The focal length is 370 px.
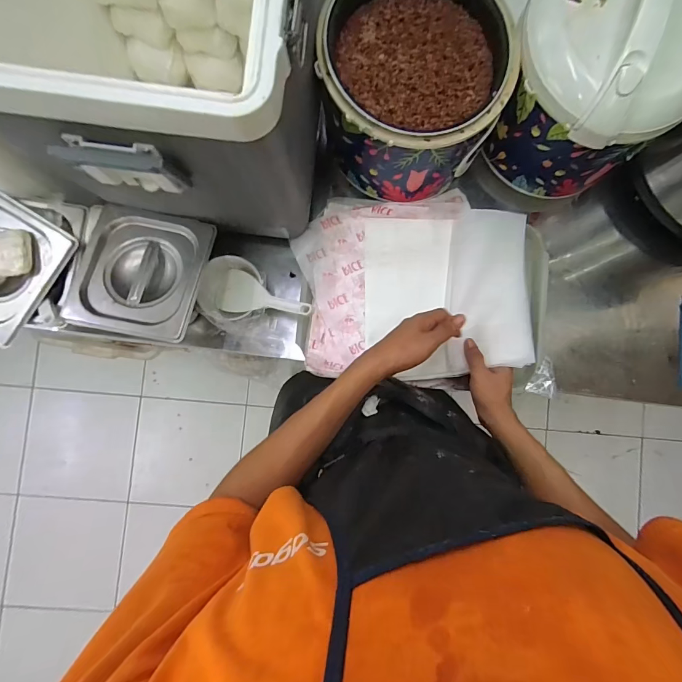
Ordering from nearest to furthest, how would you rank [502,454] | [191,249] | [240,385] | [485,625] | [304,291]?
[485,625]
[502,454]
[191,249]
[304,291]
[240,385]

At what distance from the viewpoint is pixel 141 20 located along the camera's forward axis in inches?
20.24

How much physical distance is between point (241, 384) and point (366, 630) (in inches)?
55.66

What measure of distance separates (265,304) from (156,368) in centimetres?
115.3

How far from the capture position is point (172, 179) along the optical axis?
40.3 cm

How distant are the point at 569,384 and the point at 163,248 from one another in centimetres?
69.2

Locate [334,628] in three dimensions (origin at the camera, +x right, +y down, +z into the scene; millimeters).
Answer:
(-2, 134, 174)

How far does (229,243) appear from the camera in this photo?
635 millimetres

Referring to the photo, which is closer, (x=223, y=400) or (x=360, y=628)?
(x=360, y=628)

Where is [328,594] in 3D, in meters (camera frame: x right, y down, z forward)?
(-0.005, 0.129, 0.190)

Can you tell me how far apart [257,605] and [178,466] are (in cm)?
151.9

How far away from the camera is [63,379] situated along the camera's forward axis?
1.573 metres

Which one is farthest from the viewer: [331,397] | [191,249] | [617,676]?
[191,249]

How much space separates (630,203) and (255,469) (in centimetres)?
78.9

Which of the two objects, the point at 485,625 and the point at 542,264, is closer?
the point at 485,625

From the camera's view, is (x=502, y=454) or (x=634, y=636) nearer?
(x=634, y=636)

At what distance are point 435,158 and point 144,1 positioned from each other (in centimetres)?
41.4

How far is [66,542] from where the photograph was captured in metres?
1.589

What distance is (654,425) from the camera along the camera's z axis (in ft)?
4.712

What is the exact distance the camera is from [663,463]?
4.672 ft

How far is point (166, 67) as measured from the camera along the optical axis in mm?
567

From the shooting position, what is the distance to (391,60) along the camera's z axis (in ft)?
1.595

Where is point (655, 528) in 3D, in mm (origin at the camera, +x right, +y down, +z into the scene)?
(266, 158, 292)
